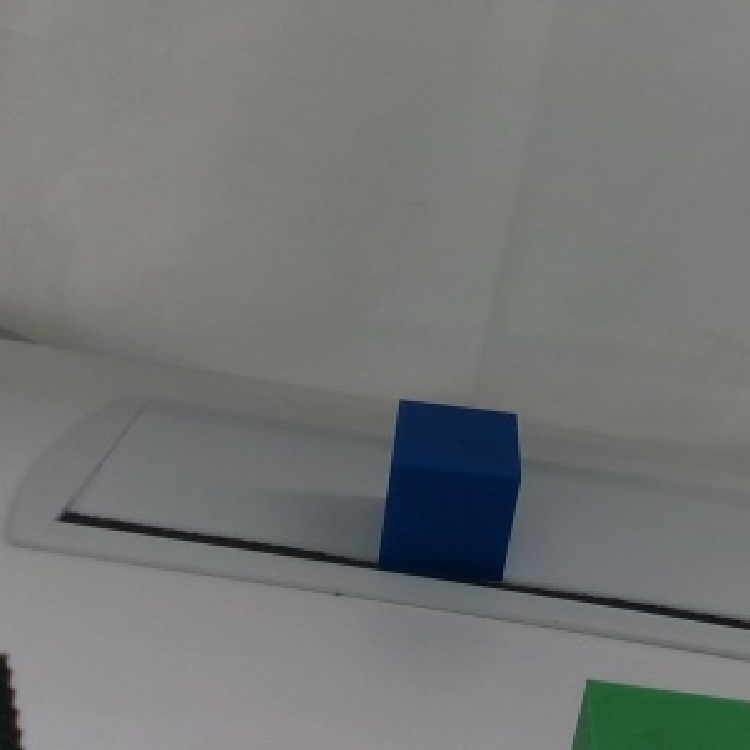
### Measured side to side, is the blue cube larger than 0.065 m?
No.

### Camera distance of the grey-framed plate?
0.443 m.

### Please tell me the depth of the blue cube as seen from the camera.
0.407 m.

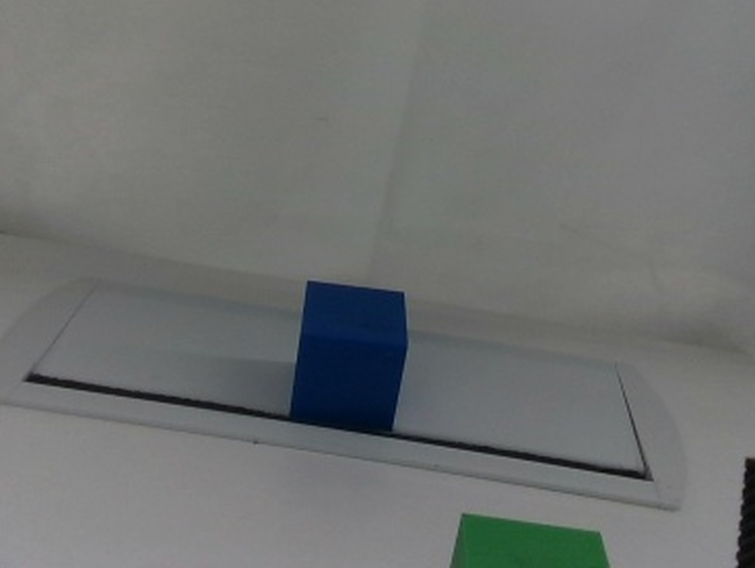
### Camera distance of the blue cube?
0.406 m.

